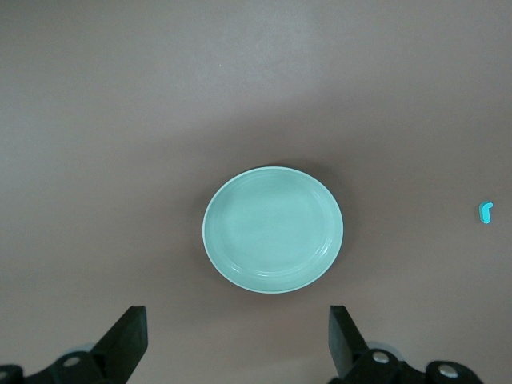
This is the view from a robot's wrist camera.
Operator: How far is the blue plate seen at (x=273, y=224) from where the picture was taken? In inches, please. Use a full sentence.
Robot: The blue plate sits 17.9 inches from the camera.
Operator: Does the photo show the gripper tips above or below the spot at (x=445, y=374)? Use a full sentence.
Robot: In the photo, the gripper tips are above the spot at (x=445, y=374).
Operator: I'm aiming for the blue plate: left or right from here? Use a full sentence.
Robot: The blue plate is positioned to the gripper's right.
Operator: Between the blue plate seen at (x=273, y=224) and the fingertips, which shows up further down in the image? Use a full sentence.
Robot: In the image, the fingertips appear further down.
